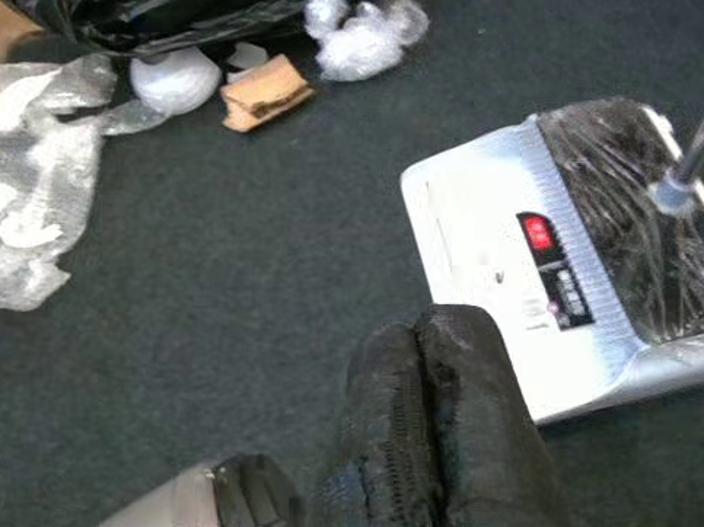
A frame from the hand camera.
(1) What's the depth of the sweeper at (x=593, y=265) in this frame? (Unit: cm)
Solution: I'd estimate 43.2 centimetres.
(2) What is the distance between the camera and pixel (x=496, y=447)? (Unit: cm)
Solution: 6.2 centimetres or so.
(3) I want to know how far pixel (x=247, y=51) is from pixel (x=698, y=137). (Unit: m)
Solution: I'd say 0.486 metres.
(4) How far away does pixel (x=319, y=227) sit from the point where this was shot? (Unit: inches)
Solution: Close to 22.4 inches.
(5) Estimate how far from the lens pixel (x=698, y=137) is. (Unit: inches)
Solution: About 15.0 inches from the camera.
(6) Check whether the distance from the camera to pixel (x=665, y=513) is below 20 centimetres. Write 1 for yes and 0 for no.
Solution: 0
